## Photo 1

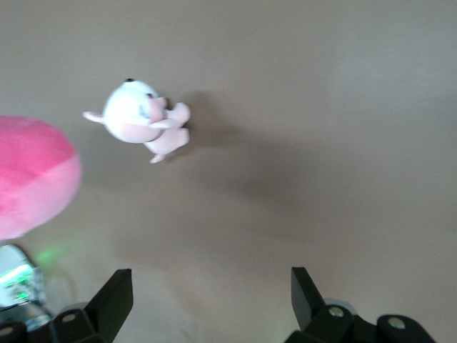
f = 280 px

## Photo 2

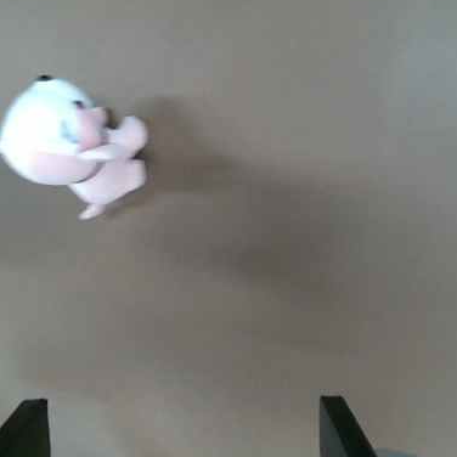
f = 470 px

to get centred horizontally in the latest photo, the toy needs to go right.
